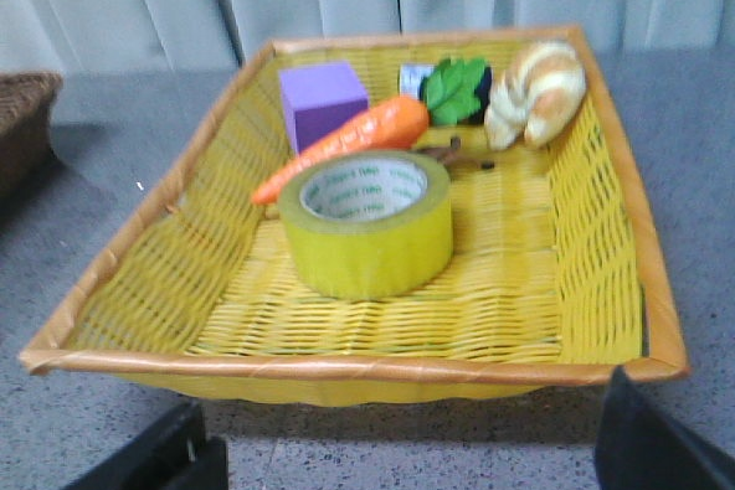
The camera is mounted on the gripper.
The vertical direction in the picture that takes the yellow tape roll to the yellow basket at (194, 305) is down.
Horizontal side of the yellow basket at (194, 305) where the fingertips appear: right
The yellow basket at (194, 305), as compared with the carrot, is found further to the left in the image.
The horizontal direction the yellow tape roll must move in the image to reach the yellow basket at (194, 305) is left.
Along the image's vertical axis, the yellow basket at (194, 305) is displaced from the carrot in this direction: down.
